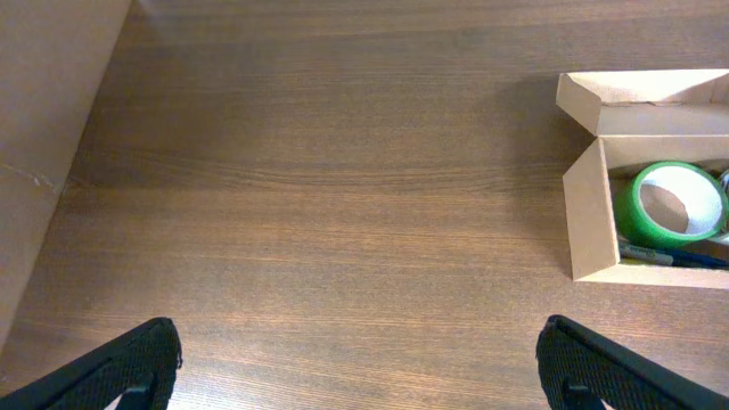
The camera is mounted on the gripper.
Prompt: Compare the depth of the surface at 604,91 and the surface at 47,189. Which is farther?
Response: The surface at 47,189

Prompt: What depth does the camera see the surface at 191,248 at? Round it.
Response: Roughly 51 centimeters

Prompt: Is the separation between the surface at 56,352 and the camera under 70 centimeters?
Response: Yes

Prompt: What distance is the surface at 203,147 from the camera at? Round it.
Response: Roughly 56 centimeters

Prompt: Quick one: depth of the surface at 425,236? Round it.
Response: Roughly 47 centimeters

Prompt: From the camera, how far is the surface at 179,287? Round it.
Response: Roughly 49 centimeters

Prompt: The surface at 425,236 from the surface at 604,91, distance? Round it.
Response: Roughly 30 centimeters

